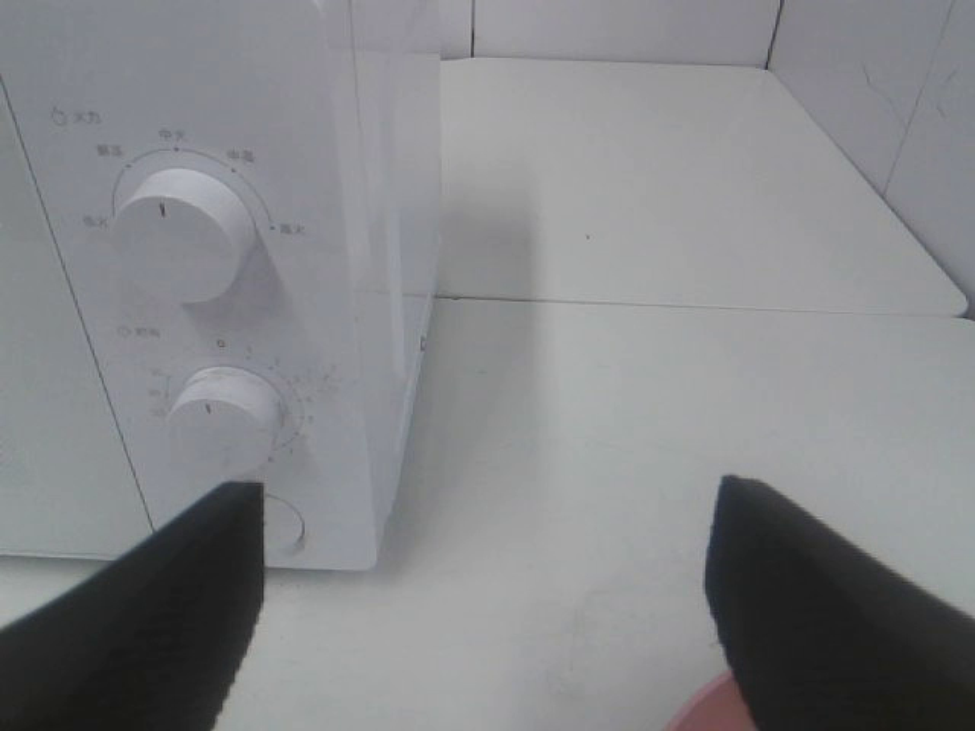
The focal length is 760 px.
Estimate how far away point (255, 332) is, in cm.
25.9
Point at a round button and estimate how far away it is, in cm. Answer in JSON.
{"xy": [185, 232], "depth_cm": 22.1}
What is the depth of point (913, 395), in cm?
47.7
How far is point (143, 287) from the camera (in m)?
0.232
